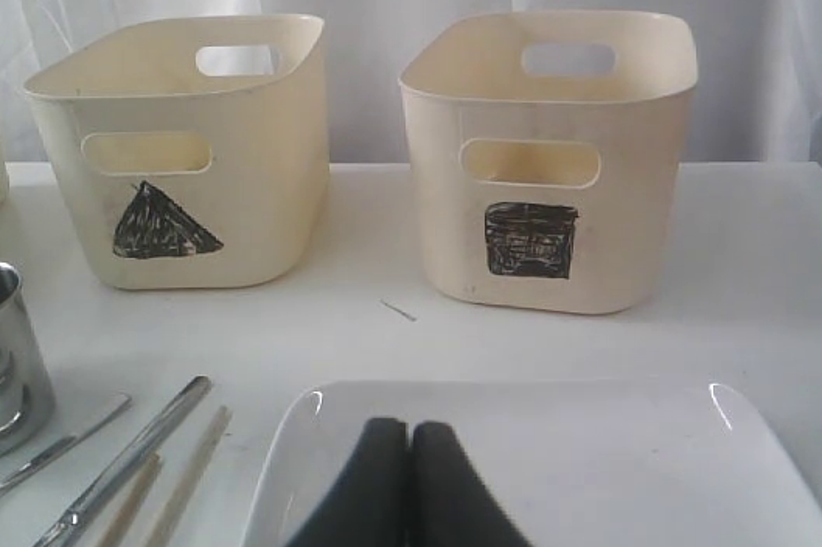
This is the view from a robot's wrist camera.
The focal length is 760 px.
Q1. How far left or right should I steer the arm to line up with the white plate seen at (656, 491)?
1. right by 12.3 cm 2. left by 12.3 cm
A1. 1

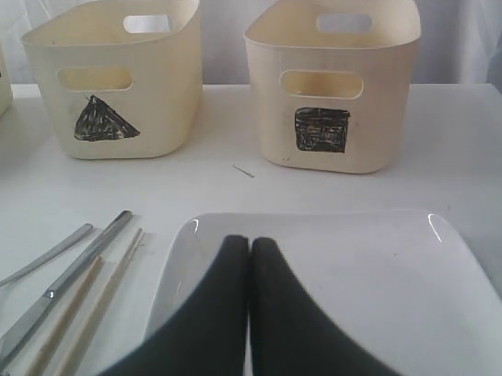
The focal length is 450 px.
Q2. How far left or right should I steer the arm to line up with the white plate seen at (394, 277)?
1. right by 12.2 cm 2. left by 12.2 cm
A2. 1

